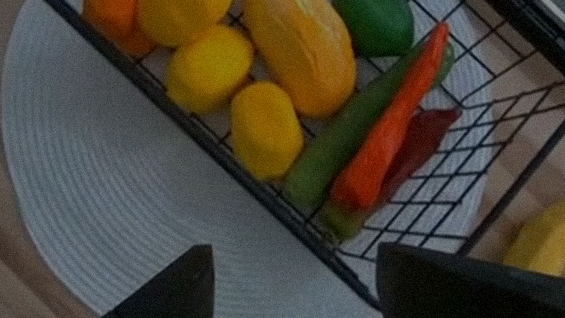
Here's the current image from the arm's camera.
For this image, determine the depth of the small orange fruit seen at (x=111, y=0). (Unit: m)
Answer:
0.310 metres.
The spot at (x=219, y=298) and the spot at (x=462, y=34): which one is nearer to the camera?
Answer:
The spot at (x=219, y=298).
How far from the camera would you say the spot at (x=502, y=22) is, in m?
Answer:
0.419 metres.
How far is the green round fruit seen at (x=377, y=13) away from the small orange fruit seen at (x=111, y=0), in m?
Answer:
0.180 metres.
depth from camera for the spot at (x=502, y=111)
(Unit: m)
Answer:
0.431 metres.
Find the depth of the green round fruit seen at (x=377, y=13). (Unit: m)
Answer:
0.369 metres.
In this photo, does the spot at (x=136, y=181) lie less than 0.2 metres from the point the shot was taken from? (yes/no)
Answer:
No.
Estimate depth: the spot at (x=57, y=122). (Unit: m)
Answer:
0.363 metres.
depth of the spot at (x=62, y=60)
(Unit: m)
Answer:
0.372 metres.
